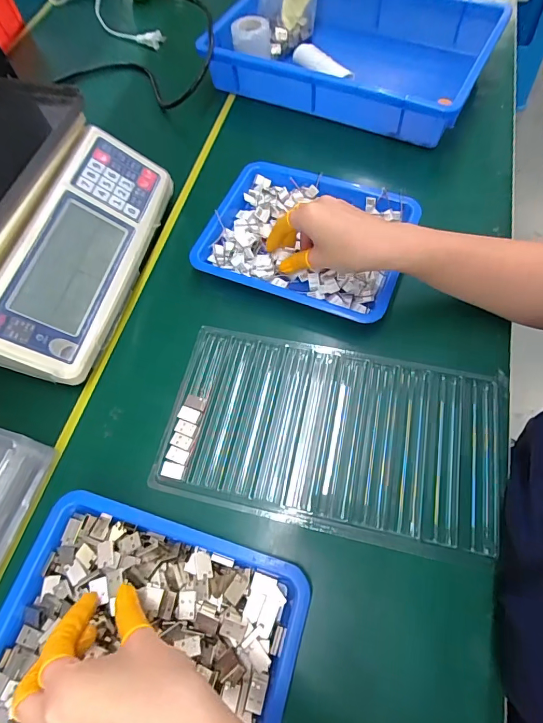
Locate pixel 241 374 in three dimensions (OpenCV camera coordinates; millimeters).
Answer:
(-30, 13, 393)

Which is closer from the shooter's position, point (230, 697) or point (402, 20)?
point (230, 697)

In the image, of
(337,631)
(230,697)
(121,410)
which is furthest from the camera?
(121,410)

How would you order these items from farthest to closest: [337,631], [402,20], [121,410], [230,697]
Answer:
[402,20] → [121,410] → [337,631] → [230,697]

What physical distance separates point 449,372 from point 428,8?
55.3 centimetres

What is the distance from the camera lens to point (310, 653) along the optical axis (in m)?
0.294

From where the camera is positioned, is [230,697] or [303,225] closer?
[230,697]

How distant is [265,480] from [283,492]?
0.065 feet

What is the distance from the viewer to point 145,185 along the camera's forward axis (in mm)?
454

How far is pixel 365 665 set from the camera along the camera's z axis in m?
0.289

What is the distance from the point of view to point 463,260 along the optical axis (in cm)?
34.2

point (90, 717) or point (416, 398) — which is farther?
point (416, 398)

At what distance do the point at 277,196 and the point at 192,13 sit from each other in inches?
21.19

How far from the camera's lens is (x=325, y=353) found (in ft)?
1.276

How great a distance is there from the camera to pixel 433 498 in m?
0.334

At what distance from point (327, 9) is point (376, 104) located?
0.273 meters

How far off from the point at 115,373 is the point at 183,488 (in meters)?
0.141

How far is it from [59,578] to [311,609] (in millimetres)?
199

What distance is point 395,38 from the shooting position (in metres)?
0.600

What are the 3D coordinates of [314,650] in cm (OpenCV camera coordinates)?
(3.1, 21.3, 29.5)

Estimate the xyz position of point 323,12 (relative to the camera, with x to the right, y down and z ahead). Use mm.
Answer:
(82, -549, 609)

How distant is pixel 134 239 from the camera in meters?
0.432

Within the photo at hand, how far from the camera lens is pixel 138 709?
204 millimetres
